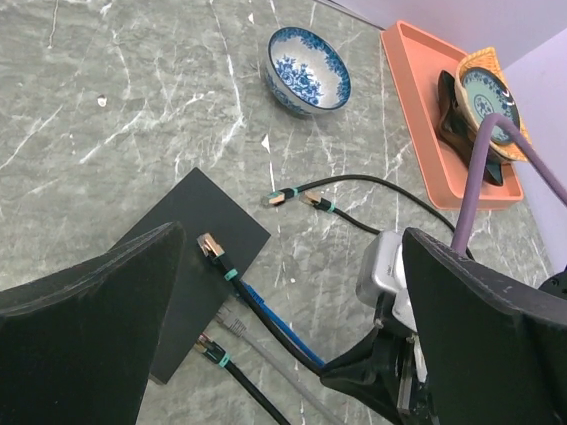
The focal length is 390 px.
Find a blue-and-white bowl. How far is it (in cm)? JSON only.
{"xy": [306, 74], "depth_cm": 52.6}
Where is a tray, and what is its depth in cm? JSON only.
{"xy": [418, 55], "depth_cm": 72.4}
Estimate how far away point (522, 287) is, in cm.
8.9
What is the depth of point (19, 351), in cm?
6.6
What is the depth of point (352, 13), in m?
0.689
